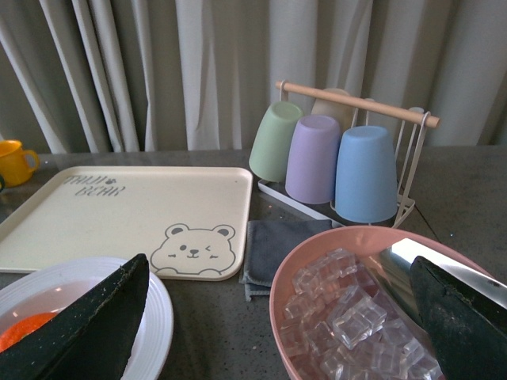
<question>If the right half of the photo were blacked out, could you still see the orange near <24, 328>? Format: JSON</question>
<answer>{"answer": "yes"}</answer>
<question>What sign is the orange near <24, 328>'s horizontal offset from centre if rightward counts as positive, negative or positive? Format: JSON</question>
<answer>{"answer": "negative"}</answer>
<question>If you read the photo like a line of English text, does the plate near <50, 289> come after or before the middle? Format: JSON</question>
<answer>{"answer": "before"}</answer>
